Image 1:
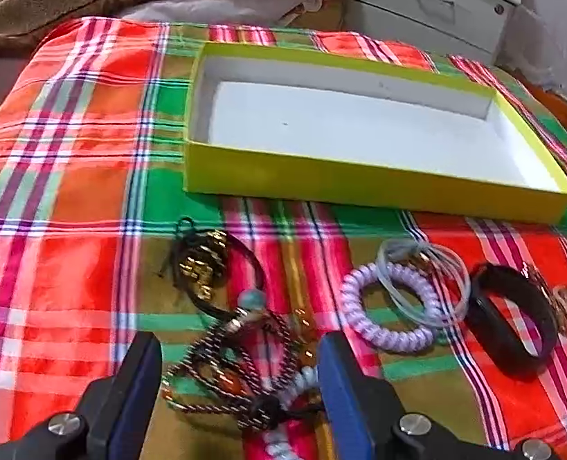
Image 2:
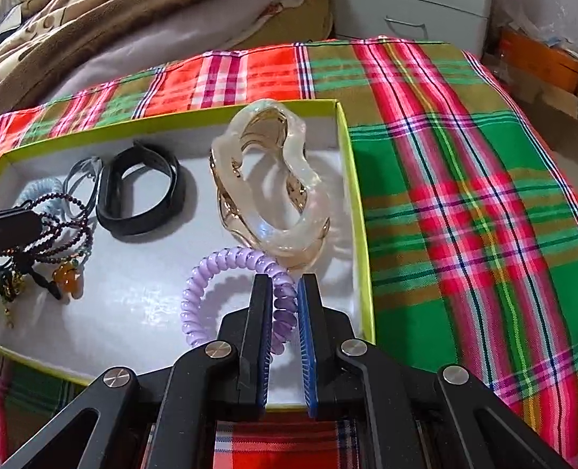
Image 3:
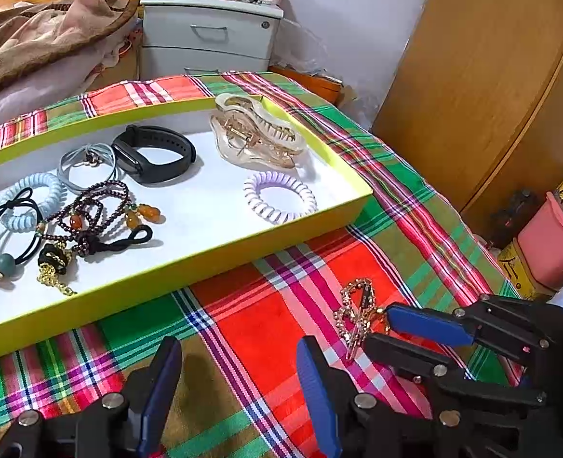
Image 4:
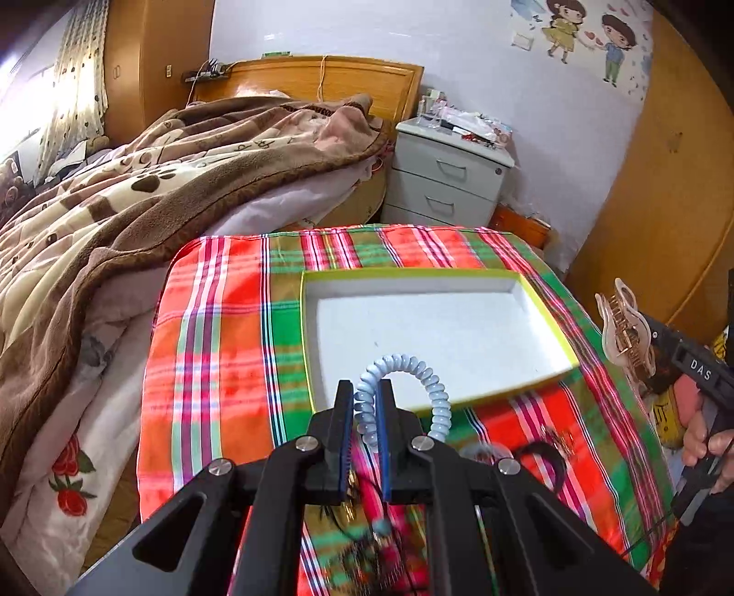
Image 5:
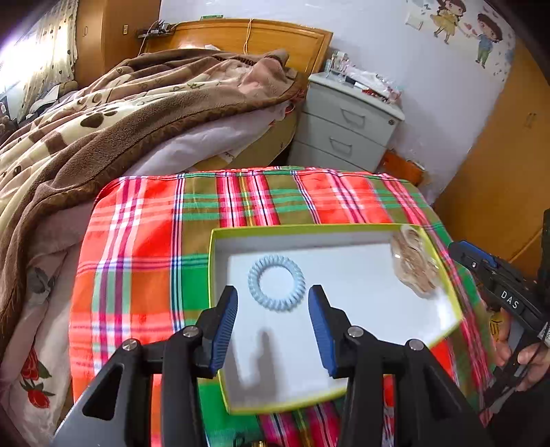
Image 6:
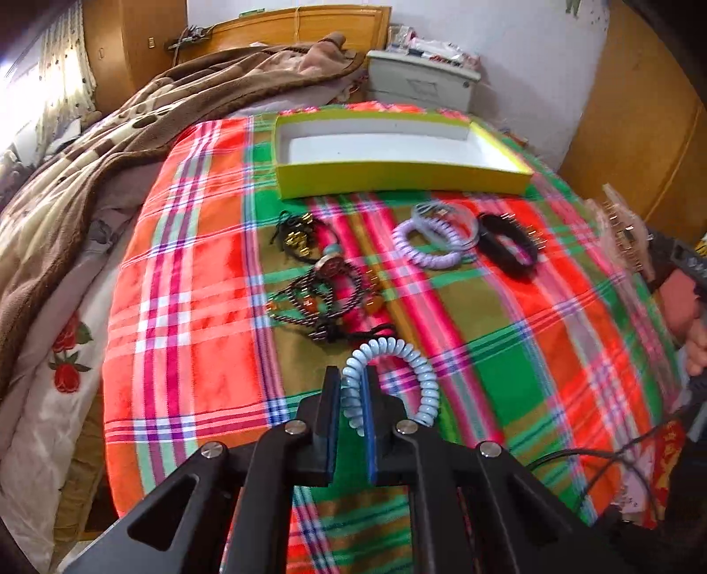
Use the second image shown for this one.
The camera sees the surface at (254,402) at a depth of six centimetres.
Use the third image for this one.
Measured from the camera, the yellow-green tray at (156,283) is thirteen centimetres away.
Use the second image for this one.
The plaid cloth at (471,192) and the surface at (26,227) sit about twenty-five centimetres from each other.
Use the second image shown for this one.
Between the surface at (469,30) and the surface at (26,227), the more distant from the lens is the surface at (469,30).
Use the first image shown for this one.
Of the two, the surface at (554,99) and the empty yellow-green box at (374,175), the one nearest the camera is the empty yellow-green box at (374,175).
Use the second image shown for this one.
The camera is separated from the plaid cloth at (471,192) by sixteen centimetres.
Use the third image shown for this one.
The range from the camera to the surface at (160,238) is seventeen centimetres.
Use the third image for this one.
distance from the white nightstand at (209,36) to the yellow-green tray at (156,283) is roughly eighty-four centimetres
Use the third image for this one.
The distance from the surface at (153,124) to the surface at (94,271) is fourteen centimetres.
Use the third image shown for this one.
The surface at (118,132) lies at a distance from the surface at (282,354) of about twenty centimetres.
